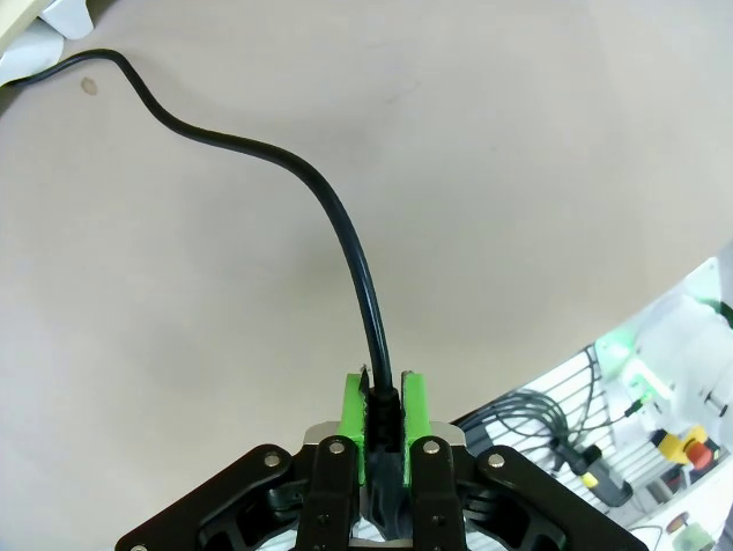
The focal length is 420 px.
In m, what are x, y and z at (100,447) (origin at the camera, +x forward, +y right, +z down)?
(0.310, -0.249, 0.158)

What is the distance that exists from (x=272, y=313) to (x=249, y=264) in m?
0.037

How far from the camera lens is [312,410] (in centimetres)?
30.8

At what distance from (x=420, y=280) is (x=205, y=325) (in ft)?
0.505

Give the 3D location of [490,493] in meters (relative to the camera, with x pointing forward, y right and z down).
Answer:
(0.091, 0.031, 0.054)

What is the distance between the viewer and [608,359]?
1.566 ft

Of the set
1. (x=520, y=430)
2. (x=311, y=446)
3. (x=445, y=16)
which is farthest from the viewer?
(x=520, y=430)

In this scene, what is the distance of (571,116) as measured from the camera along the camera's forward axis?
25.2 centimetres

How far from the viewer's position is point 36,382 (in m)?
0.285

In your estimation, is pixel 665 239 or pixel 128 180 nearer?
pixel 128 180

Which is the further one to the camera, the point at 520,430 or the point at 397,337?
the point at 520,430

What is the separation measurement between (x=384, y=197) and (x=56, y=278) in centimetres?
25.5

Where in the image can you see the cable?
[364, 288]

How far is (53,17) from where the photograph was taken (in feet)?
0.553

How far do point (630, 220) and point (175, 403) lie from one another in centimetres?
38.6

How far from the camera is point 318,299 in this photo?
28.0 centimetres

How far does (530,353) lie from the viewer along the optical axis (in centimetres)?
30.7

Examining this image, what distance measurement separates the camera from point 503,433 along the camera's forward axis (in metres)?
0.503
